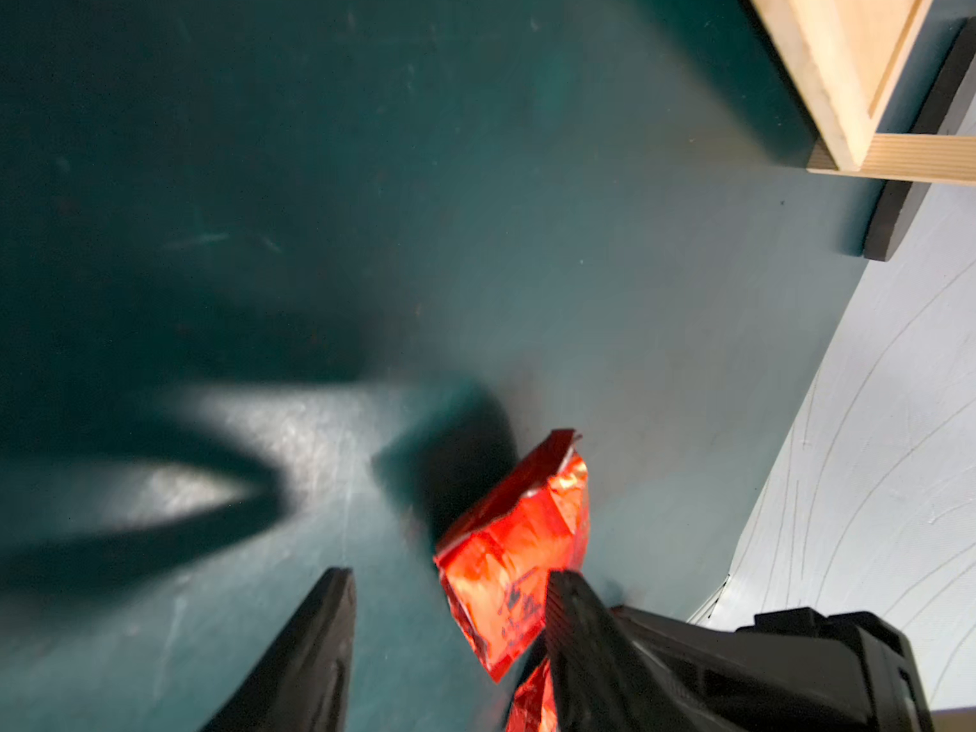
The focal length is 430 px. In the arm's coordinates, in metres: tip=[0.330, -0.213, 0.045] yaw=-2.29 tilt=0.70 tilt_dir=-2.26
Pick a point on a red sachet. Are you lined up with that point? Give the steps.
Red sachet: at (521, 536)
Where the gripper would land, going straight down: (376, 505)
Gap right in the image ≈ 0.032 m
Gap up in the image ≈ -0.012 m
Image right, in the arm's axes = (cos(yaw), sin(yaw)) = (cos(-2.29), sin(-2.29)) = (-0.659, -0.752)
Image up, in the arm's axes = (-sin(yaw), cos(yaw)) = (0.752, -0.659)
Move = gap right · image right + gap up · image up = 0.032 · (-0.659, -0.752) + (-0.012) · (0.752, -0.659) = (-0.030, -0.016) m
Target = tip + move = (0.330, -0.213) + (-0.030, -0.016) = (0.300, -0.229) m
Length of the move = √((-0.030)² + (-0.016)²) = 0.034 m
Lined up (within 0.02 m)? 0.034 ≥ 0.02, so no
